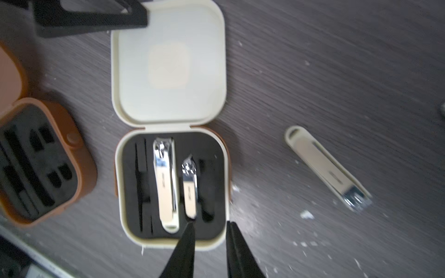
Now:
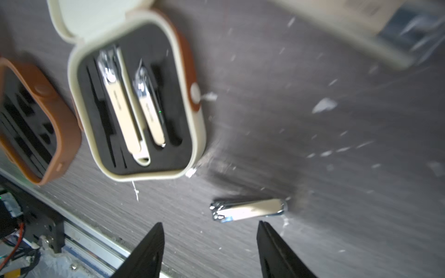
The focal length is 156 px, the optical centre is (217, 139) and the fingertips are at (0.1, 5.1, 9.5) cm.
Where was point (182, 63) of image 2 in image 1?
[228, 169]
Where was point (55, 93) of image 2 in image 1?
[81, 140]
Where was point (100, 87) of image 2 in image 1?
[144, 163]
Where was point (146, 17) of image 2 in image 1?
[206, 132]
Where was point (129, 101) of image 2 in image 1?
[172, 181]
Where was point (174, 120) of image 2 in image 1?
[209, 203]
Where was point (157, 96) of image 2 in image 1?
[198, 181]
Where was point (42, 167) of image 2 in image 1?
[33, 207]
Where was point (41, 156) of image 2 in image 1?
[38, 195]
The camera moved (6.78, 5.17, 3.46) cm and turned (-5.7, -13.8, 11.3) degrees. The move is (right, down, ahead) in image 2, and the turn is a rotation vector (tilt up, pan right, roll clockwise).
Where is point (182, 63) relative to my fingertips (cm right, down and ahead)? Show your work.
In image 1: (228, 169)
Lens distortion: small
Corrected for the turn = (228, 169) rotated by (5.7, 13.8, -11.3) degrees = (271, 148)
Shift in x = 271 − 182 = 89 px
Pixels from centre = 271 − 217 = 54 px
Depth = (focal length × move right − pixels from centre × move ahead) / shift = (156 × 6.78 − 54 × 3.46) / 89 = (1057.68 − 186.84) / 89 = 870.84 / 89 = 9.8 cm
Right of the camera ≈ -2.2 cm
Down from the camera ≈ -4.5 cm
From the fingertips = (right, down, depth) − fingertips = (-2.2, -4.5, 9.8) − (0.1, 5.1, 9.5) = (-2.3, -9.6, 0.3) cm
If I closed now, would that point be between the fingertips? no
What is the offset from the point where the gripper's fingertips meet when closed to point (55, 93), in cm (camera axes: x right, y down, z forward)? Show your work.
In image 1: (81, 140)
Lens distortion: small
Corrected for the turn = (81, 140) rotated by (5.7, 13.8, -11.3) degrees = (138, 145)
Shift in x = 138 − 55 = 83 px
Pixels from centre = 138 − 217 = -79 px
Depth = (focal length × move right − pixels from centre × move ahead) / shift = (156 × 6.78 − (-79) × 3.46) / 83 = (1057.68 − (-273.34)) / 83 = 1331.02 / 83 = 16.0 cm
Right of the camera ≈ -16.7 cm
Down from the camera ≈ -4.4 cm
From the fingertips = (right, down, depth) − fingertips = (-16.7, -4.4, 16.0) − (0.1, 5.1, 9.5) = (-16.8, -9.5, 6.5) cm
If I closed now, would that point be between the fingertips? no
